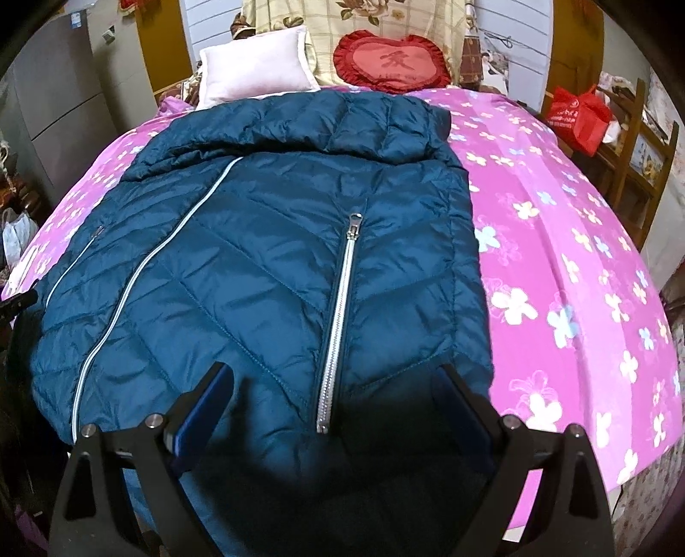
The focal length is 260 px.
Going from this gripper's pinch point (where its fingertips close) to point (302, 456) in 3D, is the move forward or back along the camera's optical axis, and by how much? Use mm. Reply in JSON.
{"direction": "back", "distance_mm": 22}

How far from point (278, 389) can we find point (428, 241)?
0.458 ft

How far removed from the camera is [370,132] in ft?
0.859

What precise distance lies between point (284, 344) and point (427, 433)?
0.291 feet

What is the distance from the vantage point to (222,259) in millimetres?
177

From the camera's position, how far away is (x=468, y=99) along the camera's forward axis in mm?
587

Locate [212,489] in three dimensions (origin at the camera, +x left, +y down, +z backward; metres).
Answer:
(0.058, 0.096, -0.092)

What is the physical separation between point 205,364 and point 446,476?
141 mm

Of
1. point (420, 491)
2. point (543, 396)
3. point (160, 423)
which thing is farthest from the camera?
point (543, 396)

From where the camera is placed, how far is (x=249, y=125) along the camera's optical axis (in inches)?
11.36

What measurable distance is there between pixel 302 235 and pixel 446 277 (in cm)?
10.6

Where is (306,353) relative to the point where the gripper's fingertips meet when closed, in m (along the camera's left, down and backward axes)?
(0.014, -0.004, -0.009)

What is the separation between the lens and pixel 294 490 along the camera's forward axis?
9.5 cm

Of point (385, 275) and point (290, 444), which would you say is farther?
point (385, 275)

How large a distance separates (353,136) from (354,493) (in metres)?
0.319

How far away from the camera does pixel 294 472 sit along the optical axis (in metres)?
0.101

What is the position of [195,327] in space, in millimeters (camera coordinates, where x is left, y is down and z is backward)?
(85, 22, -147)

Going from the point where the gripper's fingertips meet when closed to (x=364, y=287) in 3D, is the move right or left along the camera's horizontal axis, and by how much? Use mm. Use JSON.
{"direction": "right", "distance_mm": 20}

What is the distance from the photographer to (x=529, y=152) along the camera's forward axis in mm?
359

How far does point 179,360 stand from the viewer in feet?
0.442

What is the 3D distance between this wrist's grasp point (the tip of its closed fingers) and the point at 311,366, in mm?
13

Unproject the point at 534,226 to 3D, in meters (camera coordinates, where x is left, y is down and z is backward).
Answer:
(-0.233, -0.075, -0.226)

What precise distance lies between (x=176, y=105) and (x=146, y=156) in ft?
2.202

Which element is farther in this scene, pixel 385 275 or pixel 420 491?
pixel 385 275

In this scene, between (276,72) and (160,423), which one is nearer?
(160,423)

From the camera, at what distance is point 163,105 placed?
0.688 metres

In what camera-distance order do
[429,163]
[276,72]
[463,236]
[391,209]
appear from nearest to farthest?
[463,236], [391,209], [429,163], [276,72]
